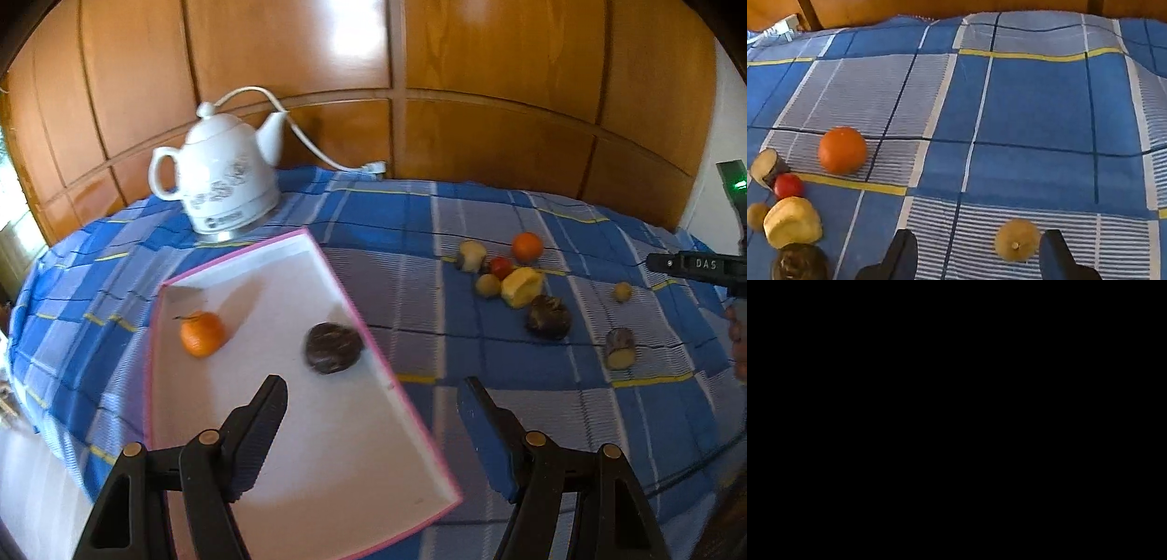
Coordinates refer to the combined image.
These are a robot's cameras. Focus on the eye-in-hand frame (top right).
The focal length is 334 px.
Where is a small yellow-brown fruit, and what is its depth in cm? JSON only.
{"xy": [1018, 239], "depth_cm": 18.5}
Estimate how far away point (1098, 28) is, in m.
0.31
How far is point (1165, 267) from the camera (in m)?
0.18
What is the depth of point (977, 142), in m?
0.25
